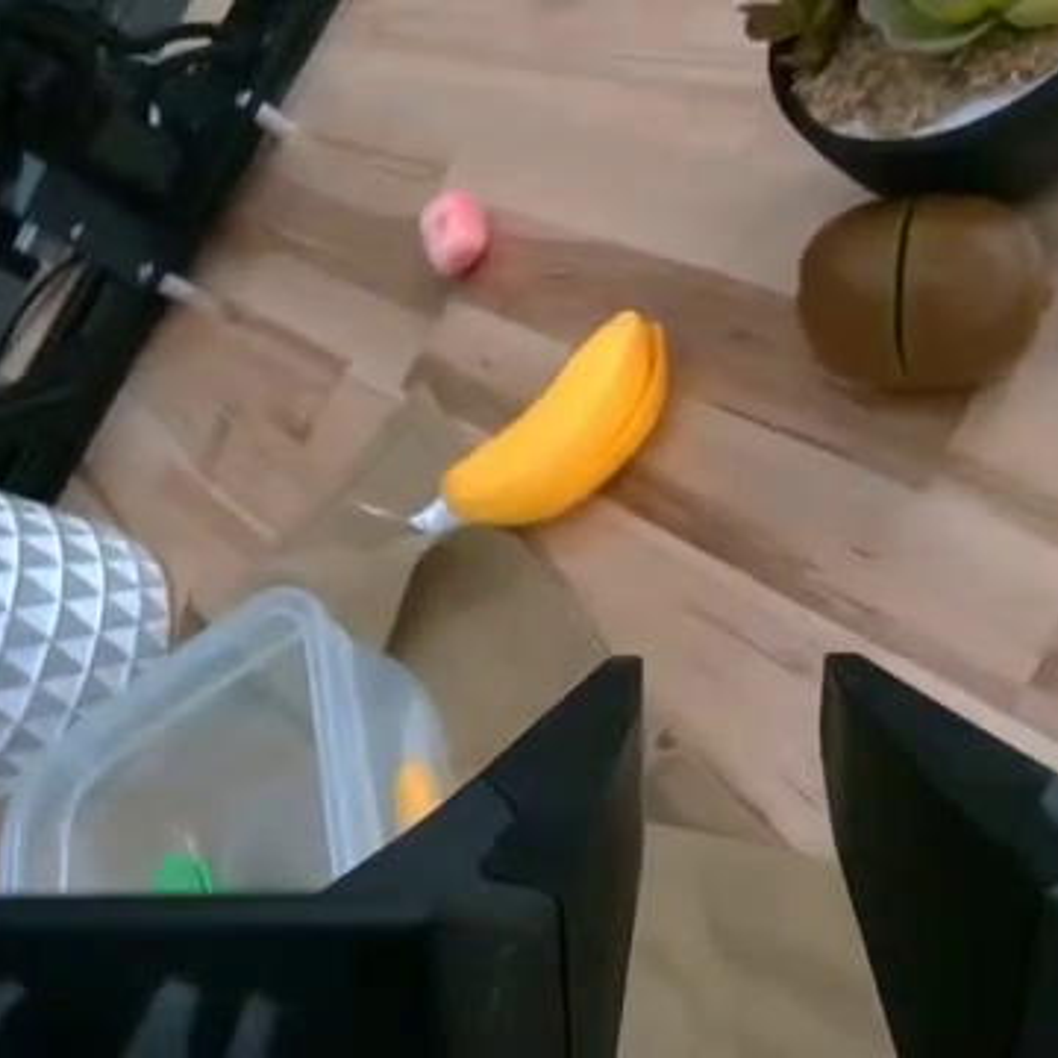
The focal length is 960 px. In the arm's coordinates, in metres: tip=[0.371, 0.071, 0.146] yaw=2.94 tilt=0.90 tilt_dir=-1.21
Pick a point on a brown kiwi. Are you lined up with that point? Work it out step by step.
Brown kiwi: pixel (924, 289)
Going straight down, the gripper lands at: (1054, 801)
Error right in the picture ~ -0.004 m
Error up in the picture ~ 0.122 m
Picture right, in the arm's axes = (cos(yaw), sin(yaw)) = (cos(2.94), sin(2.94)) = (-0.980, 0.200)
Picture up, in the arm's axes = (-sin(yaw), cos(yaw)) = (-0.200, -0.980)
Move = error right * picture right + error up * picture up = -0.004 * (-0.980, 0.200) + 0.122 * (-0.200, -0.980) = (-0.020, -0.120) m
New position = tip + move = (0.371, 0.071) + (-0.020, -0.120) = (0.351, -0.049) m
Length of the move = sqrt((-0.020)**2 + (-0.120)**2) = 0.122 m
Lined up (within 0.02 m)? 0.122 >= 0.02, so no
